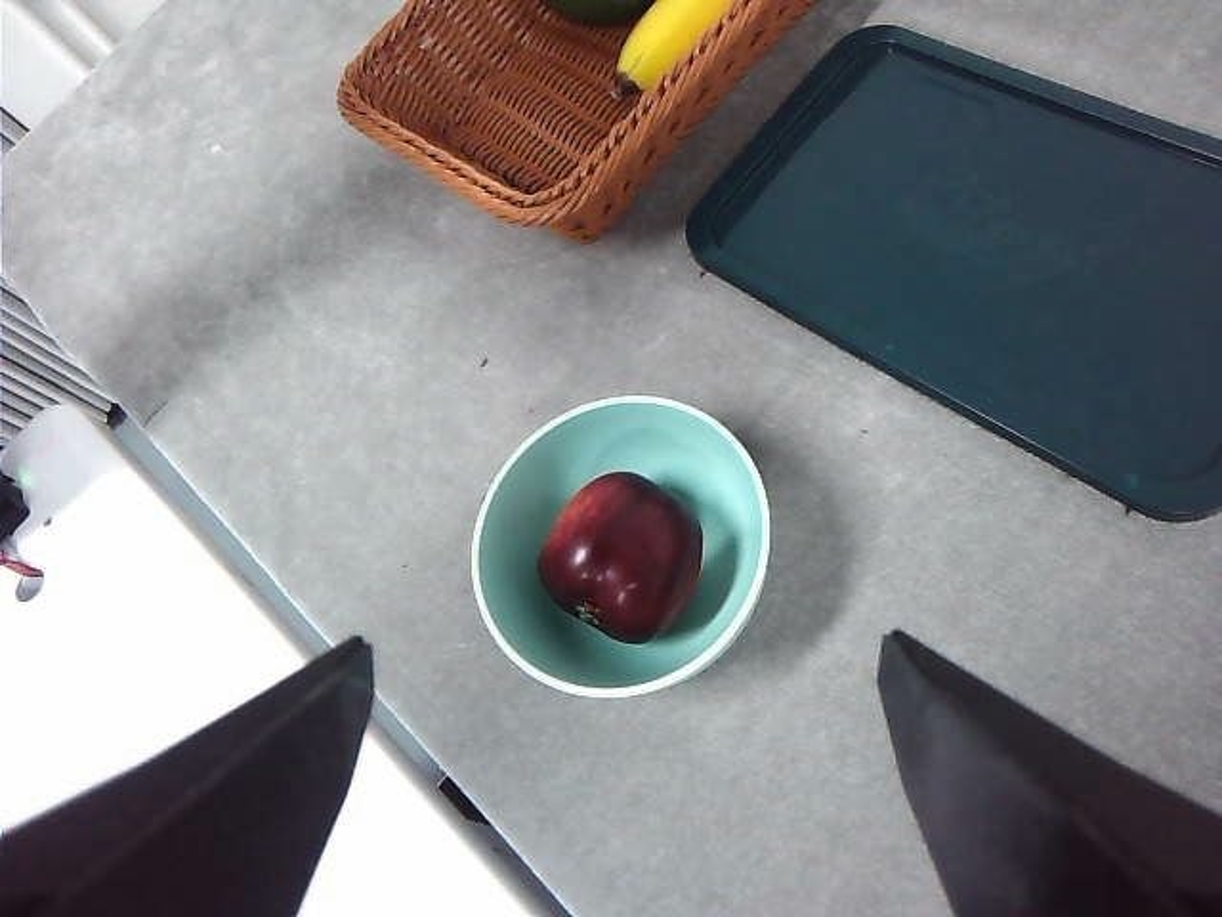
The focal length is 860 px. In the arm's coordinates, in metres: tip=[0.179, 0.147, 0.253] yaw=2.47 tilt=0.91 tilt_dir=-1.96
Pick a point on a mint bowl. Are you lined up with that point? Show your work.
Mint bowl: pixel (736, 501)
Where the gripper would land if lowered straight down: (832, 820)
Error right in the picture: about -0.023 m
Error up in the picture: about 0.121 m
Picture right, in the arm's axes = (cos(yaw), sin(yaw)) = (cos(2.47), sin(2.47)) = (-0.783, 0.622)
Picture up, in the arm's axes = (-sin(yaw), cos(yaw)) = (-0.622, -0.783)
Move = error right * picture right + error up * picture up = -0.023 * (-0.783, 0.622) + 0.121 * (-0.622, -0.783) = (-0.057, -0.109) m
Target = tip + move = (0.179, 0.147) + (-0.057, -0.109) = (0.122, 0.038) m
Distance to move = sqrt((-0.057)^2 + (-0.109)^2) = 0.123 m
Lined up (within 0.02 m)? 0.123 >= 0.02, so no
